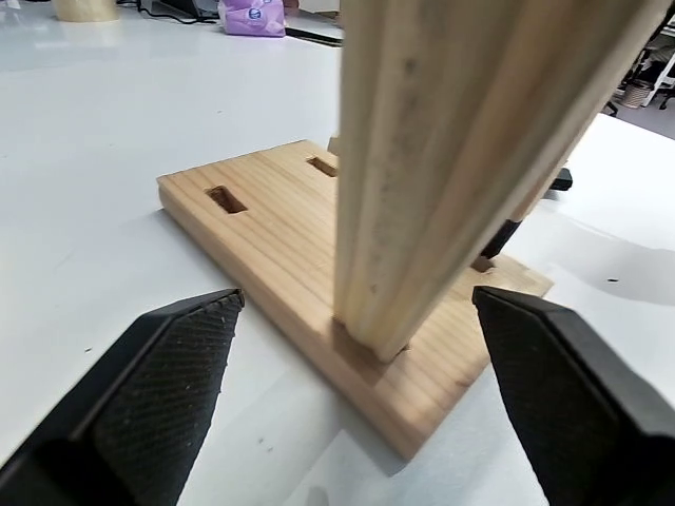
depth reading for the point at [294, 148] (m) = 0.281
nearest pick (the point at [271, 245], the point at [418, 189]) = point at [418, 189]
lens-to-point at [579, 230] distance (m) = 0.278
